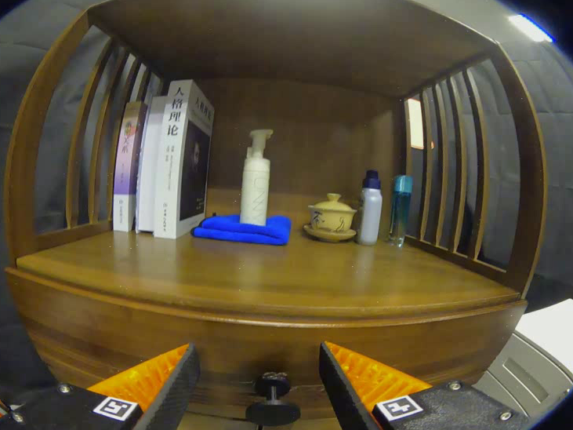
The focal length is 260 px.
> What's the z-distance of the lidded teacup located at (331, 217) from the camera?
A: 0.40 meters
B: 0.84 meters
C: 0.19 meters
A: 0.40 meters
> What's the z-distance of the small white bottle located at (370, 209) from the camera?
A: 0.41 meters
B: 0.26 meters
A: 0.41 meters
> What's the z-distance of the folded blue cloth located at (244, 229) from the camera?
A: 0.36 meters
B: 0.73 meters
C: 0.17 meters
A: 0.36 meters
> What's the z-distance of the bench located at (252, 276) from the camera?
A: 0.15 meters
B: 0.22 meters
B: 0.22 meters
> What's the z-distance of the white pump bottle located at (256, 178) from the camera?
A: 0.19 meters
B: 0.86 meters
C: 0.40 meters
C: 0.40 meters
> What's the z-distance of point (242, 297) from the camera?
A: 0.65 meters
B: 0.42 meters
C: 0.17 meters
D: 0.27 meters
C: 0.17 meters
